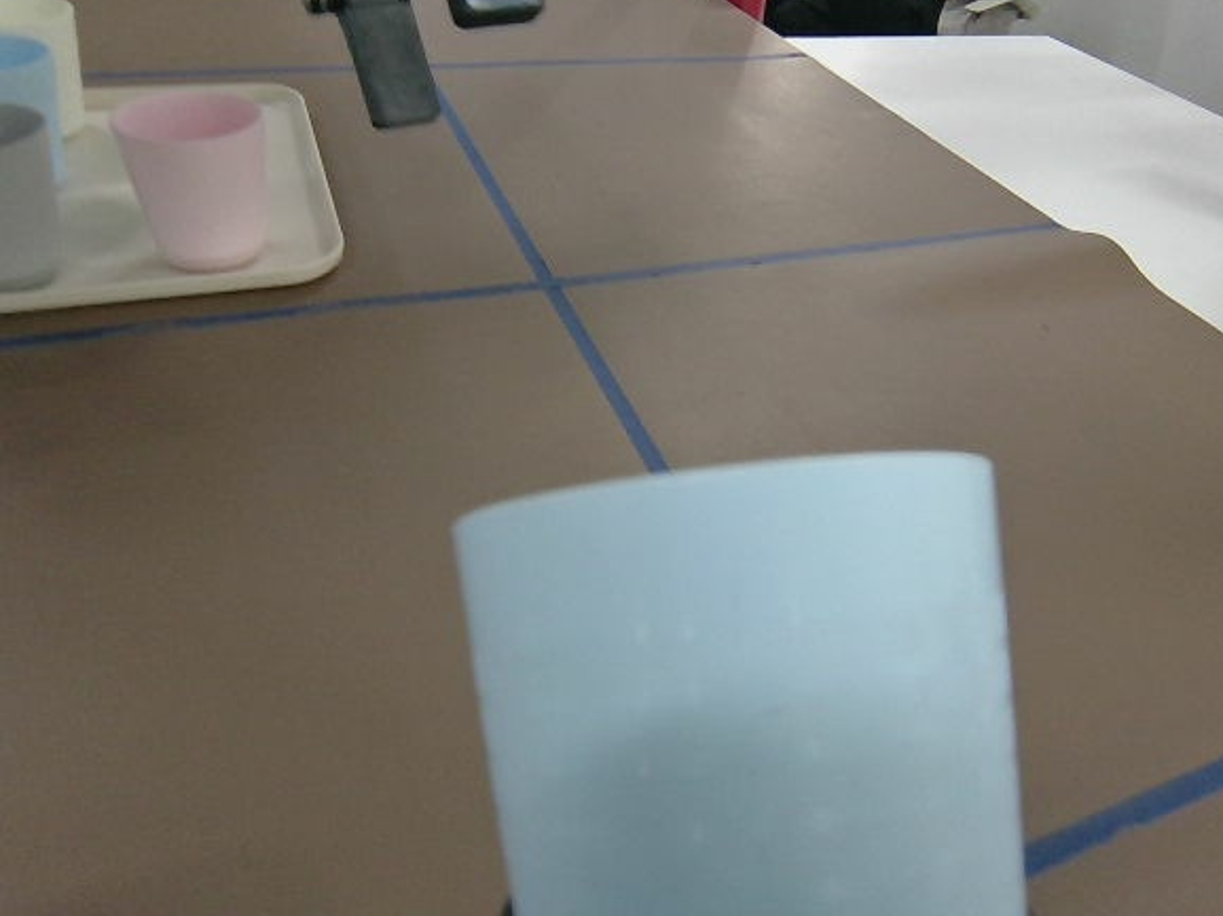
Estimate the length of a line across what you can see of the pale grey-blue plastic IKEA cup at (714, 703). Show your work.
Real size ≈ 6.1 cm
Opposite edges: (483, 722), (1008, 679)
Size in pixels = √((1008 − 483)² + (722 − 679)²) = 527 px
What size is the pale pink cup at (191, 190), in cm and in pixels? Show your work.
Real size ≈ 10.0 cm
Opposite edges: (185, 92), (196, 269)
Size in pixels = √((196 − 185)² + (269 − 92)²) = 177 px
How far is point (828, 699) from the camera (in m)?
0.100
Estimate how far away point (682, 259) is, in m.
0.634
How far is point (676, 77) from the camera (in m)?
0.923
